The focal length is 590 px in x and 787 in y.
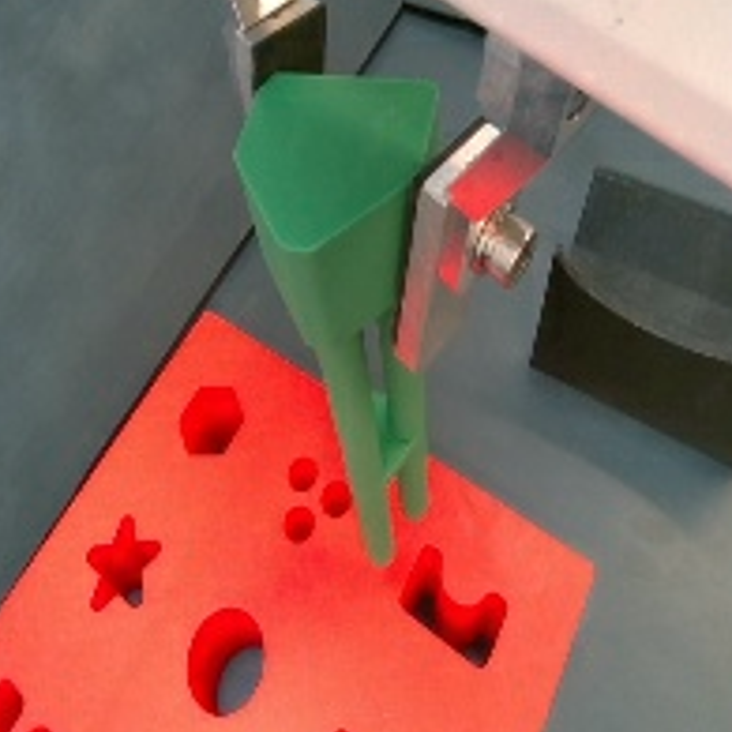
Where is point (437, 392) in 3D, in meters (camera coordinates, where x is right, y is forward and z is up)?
(0.043, 0.366, -0.012)

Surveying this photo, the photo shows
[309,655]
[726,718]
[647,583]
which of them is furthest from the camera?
[647,583]

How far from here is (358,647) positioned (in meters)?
0.254

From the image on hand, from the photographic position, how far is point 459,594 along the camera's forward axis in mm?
262

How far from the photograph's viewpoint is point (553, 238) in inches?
16.32

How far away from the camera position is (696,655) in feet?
0.967

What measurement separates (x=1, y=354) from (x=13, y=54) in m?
0.137

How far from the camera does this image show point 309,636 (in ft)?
0.845

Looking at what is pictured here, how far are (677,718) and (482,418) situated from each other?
0.476ft

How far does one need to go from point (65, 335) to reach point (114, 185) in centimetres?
8.0

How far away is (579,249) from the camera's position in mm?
400

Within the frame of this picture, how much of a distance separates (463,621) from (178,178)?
28.1 cm

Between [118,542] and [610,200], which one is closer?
[118,542]

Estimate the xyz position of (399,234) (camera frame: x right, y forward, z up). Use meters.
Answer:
(0.007, 0.127, 0.021)

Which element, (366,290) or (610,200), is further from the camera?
(610,200)

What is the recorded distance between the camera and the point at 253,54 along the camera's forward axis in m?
0.128

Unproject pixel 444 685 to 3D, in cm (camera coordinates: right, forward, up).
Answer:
(3.2, 24.6, -10.0)

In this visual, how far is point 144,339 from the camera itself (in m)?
0.375

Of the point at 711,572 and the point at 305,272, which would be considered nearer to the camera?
the point at 305,272

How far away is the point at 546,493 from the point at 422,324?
8.95 inches

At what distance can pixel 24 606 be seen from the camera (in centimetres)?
26.9

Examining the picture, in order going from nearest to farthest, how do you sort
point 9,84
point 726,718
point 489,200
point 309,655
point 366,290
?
point 489,200 → point 366,290 → point 309,655 → point 726,718 → point 9,84

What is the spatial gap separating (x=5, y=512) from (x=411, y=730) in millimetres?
244
